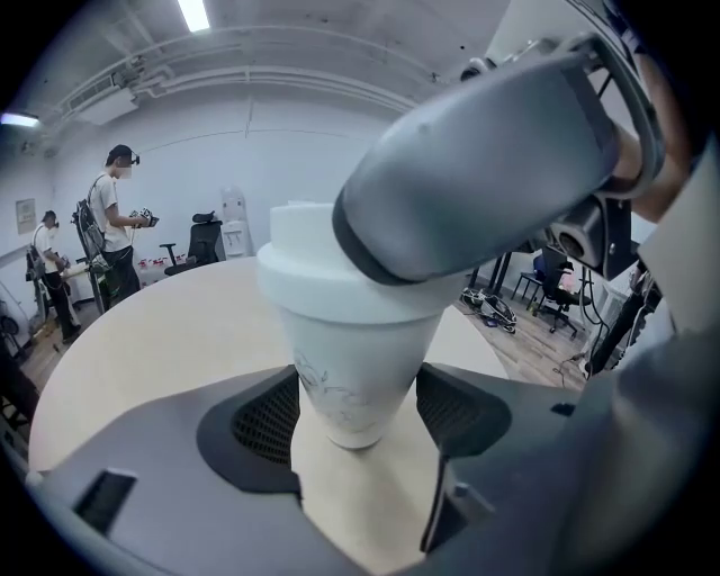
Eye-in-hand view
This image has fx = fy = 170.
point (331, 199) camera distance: 247.0 cm.
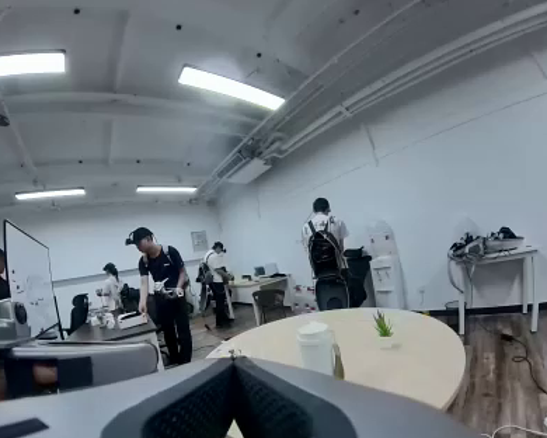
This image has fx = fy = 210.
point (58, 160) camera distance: 246.9 cm.
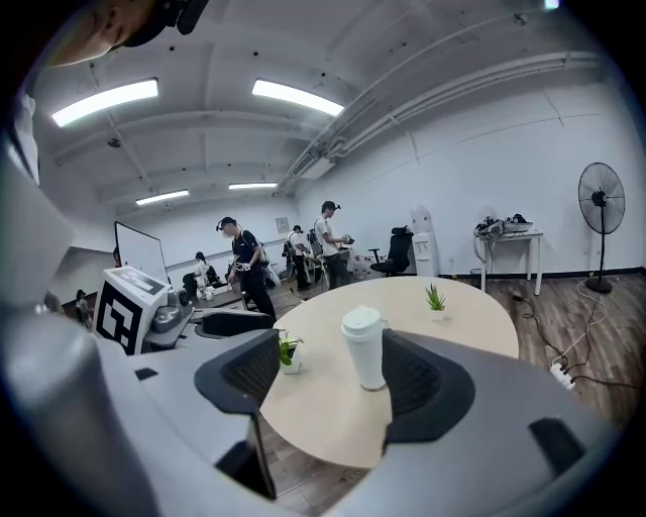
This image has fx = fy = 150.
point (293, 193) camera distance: 518.7 cm.
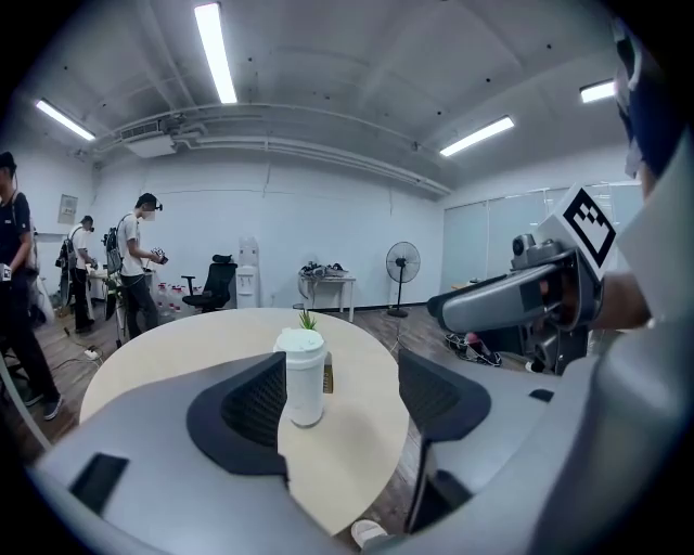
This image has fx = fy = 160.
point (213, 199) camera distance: 212.7 cm.
